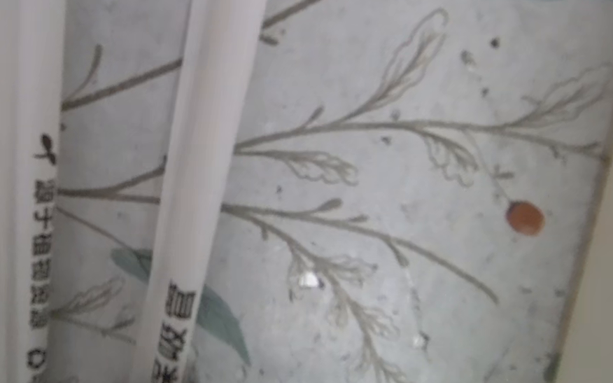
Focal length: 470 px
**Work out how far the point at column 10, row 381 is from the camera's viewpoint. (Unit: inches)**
3.1

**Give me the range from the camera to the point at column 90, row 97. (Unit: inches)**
2.8

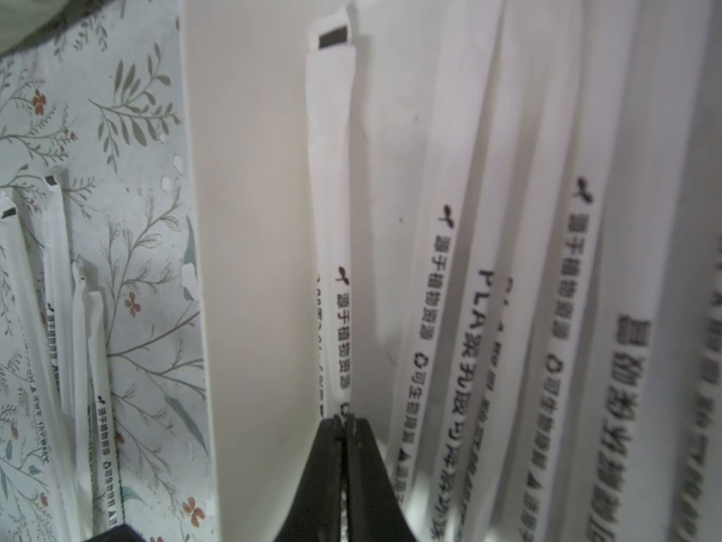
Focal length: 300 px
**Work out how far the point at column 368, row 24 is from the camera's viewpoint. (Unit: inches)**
3.5

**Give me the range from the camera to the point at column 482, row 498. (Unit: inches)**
3.5

